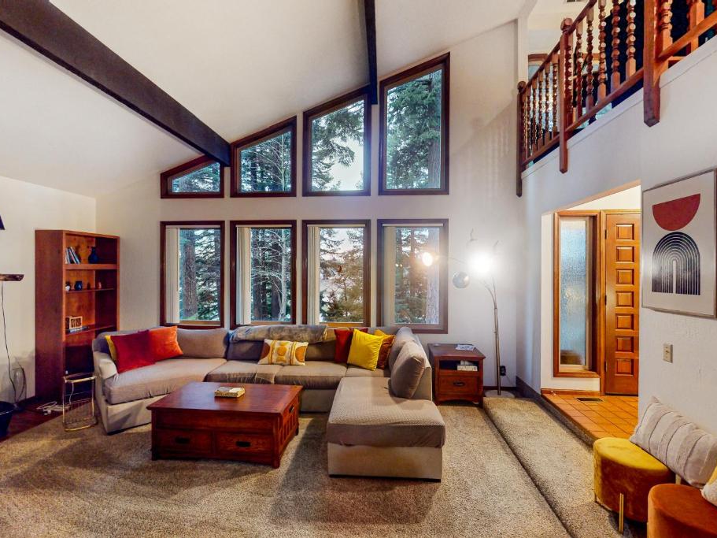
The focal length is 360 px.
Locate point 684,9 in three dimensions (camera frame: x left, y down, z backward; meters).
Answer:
(-2.10, -1.67, -2.30)

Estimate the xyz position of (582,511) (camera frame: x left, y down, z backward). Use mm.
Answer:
(-1350, 1458, -2155)

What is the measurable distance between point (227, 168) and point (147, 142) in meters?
1.03

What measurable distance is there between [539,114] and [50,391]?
622 cm

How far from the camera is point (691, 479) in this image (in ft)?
5.77

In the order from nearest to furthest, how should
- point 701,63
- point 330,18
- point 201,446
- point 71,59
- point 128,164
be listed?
point 701,63 → point 71,59 → point 201,446 → point 330,18 → point 128,164

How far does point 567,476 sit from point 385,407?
1334 millimetres

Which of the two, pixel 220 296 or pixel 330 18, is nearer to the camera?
pixel 330 18

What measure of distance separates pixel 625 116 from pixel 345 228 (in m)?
3.13

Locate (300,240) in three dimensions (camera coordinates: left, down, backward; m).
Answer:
(0.78, -0.38, -4.78)

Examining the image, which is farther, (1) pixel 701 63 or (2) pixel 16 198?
(2) pixel 16 198

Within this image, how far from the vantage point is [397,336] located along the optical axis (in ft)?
13.2

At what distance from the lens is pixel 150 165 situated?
180 inches

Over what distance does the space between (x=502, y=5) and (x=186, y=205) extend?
460 cm

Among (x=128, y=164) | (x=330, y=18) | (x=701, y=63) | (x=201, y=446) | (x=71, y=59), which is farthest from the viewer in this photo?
(x=128, y=164)

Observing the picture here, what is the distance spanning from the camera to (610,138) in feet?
8.58

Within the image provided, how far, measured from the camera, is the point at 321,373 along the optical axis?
3.77 metres

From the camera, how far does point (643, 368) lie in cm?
237

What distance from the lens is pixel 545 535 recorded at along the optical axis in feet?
6.74

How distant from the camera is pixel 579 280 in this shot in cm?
392

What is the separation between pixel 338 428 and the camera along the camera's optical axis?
260 centimetres

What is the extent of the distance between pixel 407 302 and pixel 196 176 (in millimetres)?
3359

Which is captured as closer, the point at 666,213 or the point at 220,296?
the point at 666,213
